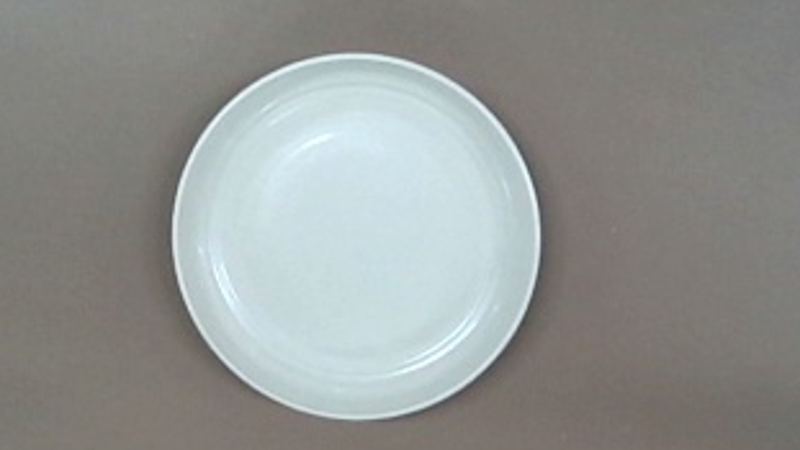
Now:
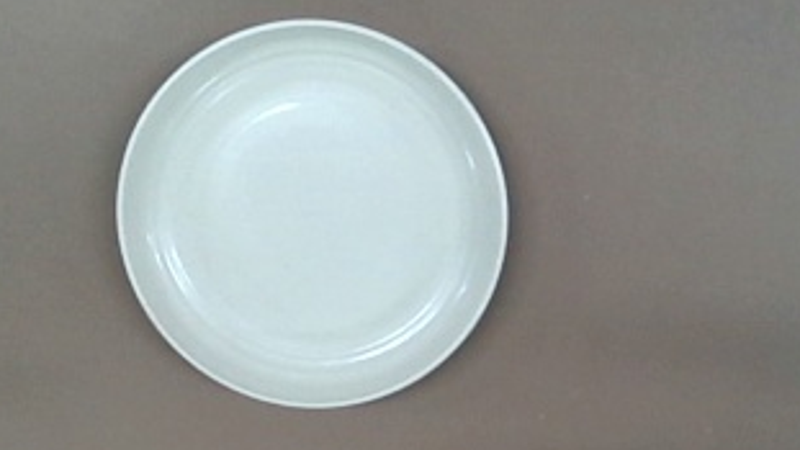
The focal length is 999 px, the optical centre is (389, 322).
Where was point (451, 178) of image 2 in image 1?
[488, 206]
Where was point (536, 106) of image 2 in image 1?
[569, 142]
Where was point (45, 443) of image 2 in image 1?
[87, 446]
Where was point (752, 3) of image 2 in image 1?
[773, 54]
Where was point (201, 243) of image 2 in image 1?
[249, 258]
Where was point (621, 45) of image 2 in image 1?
[650, 88]
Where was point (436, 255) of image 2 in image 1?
[470, 279]
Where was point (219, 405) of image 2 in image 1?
[257, 414]
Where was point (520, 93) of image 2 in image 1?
[555, 130]
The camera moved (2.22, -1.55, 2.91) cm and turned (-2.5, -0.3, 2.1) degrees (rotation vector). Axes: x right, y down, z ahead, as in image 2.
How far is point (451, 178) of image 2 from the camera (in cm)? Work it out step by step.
Match in image 1: (488, 206)
Lens distortion: small
With the camera's turn undone = (488, 206) rotated by (2.5, 0.3, -2.1) degrees = (489, 158)
Parallax in x = 489 - 451 = 38 px
Pixels from centre = 489 - 389 = 100 px
Depth = (focal length * move right - pixels from centre * move ahead) / parallax = (999 * 2.22 - 100 * 2.91) / 38 = (2217.78 - 291) / 38 = 1926.78 / 38 = 50.7 cm
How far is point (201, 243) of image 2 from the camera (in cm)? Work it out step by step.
Match in image 1: (249, 258)
Lens distortion: small
With the camera's turn undone = (249, 258) rotated by (2.5, 0.3, -2.1) degrees = (251, 219)
Parallax in x = 251 - 201 = 50 px
Pixels from centre = 251 - 389 = -138 px
Depth = (focal length * move right - pixels from centre * move ahead) / parallax = (999 * 2.22 - (-138) * 2.91) / 50 = (2217.78 - (-401.58)) / 50 = 2619.36 / 50 = 52.4 cm
